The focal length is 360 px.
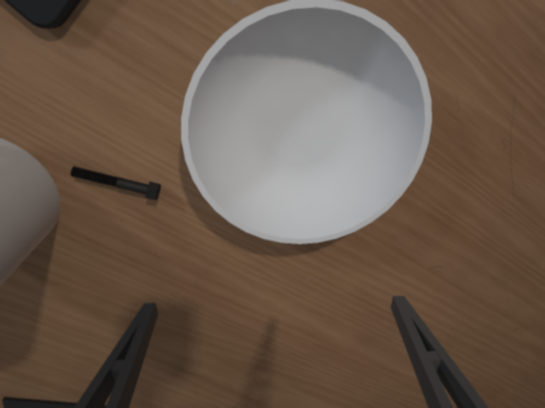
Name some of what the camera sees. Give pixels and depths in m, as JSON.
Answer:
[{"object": "bowl", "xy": [306, 121], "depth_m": 0.185}, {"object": "bolt", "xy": [118, 182], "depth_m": 0.193}]

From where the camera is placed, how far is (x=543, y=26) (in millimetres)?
172

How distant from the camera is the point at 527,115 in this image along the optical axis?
0.192m

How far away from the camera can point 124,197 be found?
0.205 meters

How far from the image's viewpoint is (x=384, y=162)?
184 mm

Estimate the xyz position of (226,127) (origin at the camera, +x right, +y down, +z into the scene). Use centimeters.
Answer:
(-2.3, -3.8, 17.9)

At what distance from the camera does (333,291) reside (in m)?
0.245

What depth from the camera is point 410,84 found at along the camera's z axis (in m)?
0.158

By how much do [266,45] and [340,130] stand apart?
0.187 feet

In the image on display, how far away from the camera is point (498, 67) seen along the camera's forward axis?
180mm

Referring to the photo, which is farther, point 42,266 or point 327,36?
point 42,266

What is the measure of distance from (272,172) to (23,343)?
0.219m

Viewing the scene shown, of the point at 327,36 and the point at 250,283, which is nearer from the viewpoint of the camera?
the point at 327,36

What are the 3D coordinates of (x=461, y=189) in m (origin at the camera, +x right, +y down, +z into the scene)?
(0.111, -0.009, 0.212)

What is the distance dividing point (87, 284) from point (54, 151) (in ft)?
0.296

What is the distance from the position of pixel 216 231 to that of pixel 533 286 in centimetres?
22.1

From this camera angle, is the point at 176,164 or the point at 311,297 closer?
the point at 176,164

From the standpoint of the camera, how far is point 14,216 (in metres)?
0.166
